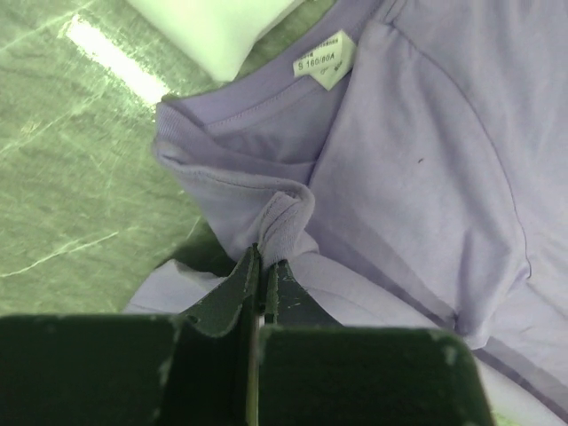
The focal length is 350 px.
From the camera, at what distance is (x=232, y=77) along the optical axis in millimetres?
150

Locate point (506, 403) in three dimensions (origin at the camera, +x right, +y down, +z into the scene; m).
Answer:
(0.200, 0.168, 0.307)

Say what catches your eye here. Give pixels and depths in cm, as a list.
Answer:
- size label [324,60]: 17.0 cm
- white t-shirt [214,27]: 13.5 cm
- lavender t-shirt [417,177]: 21.0 cm

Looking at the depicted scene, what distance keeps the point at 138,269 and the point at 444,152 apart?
20.8 cm

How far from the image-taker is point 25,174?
189 millimetres

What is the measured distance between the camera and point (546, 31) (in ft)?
0.57

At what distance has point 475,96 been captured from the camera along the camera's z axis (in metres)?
0.18

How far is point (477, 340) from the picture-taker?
0.27m

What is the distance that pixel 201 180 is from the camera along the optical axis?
0.612ft

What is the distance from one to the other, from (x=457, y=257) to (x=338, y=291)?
9.4 cm

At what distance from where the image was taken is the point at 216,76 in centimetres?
14.9

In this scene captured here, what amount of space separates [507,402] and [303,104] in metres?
0.32

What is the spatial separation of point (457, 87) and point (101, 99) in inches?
7.23

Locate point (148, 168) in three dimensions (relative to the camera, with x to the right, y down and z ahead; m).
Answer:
(-0.076, -0.027, 0.195)

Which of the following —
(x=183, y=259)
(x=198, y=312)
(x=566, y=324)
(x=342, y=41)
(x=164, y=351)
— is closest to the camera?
(x=164, y=351)

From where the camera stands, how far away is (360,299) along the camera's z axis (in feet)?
0.74

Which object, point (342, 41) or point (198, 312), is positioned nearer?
point (198, 312)
